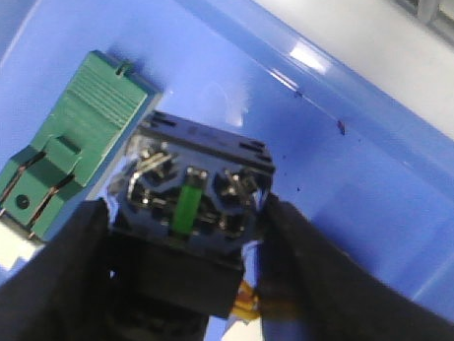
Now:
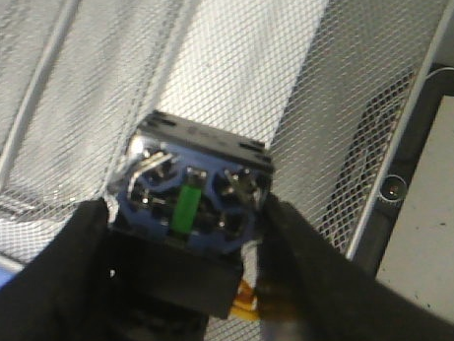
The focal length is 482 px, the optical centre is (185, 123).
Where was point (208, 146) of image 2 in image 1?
moved
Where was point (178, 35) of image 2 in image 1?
out of view
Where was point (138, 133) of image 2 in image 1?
moved
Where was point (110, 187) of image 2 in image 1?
on the gripper
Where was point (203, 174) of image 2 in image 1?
moved
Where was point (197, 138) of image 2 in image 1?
moved
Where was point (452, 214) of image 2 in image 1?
out of view
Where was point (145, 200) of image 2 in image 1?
moved
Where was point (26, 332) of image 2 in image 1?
on the gripper
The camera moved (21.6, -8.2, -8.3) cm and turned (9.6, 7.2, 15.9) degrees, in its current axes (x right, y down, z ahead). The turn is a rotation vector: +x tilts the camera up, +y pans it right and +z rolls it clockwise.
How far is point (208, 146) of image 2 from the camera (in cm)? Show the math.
Match in image 1: it moved, so can't triangulate
Estimated depth ≈ 11.6 cm
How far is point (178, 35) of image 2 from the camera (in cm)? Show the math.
Match in image 1: out of view, so can't triangulate
Estimated depth ≈ 35.2 cm
